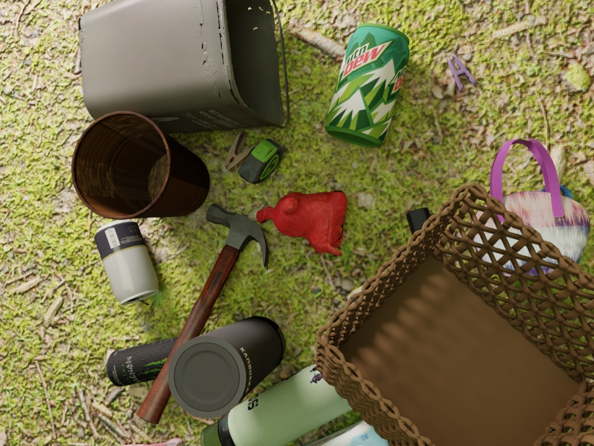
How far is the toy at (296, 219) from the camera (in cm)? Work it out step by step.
Edges: (255, 218), (345, 218)
Real size ≈ 12.0 cm
Size in the image = 345 − 255 = 90 px
Focal length ≈ 570 px
Depth = focal length × real size / size in the image = 570 × 12.0 / 90 = 76.0 cm
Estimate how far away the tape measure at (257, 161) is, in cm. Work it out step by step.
Edges: (276, 143), (246, 181)
Real size ≈ 6.8 cm
Size in the image = √((276 − 246)² + (181 − 143)²) = 48 px
Depth = focal length × real size / size in the image = 570 × 6.8 / 48 = 80.8 cm
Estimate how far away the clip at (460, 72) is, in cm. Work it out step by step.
Edges: (447, 57), (462, 89)
Real size ≈ 4.8 cm
Size in the image = √((462 − 447)² + (89 − 57)²) = 35 px
Depth = focal length × real size / size in the image = 570 × 4.8 / 35 = 78.2 cm
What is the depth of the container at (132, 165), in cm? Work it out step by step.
Edges: (71, 172), (208, 172)
Real size ≈ 18.5 cm
Size in the image = 208 − 71 = 137 px
Depth = focal length × real size / size in the image = 570 × 18.5 / 137 = 77.0 cm
